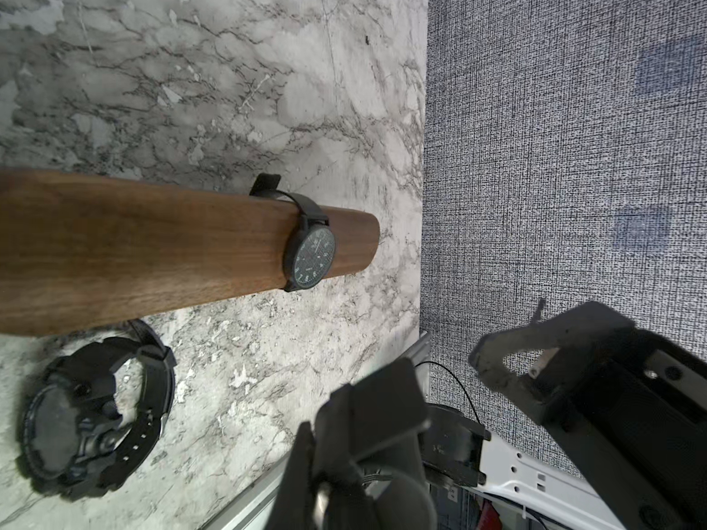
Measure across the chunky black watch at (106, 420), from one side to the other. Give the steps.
Physical size ≈ 7.3 cm
Opposite edges: (47, 367), (147, 456)
Size in the image = √((147 - 47)² + (456 - 367)²) = 134 px
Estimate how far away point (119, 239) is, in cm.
10.1
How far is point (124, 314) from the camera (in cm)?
11.0
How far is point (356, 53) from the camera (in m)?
0.375
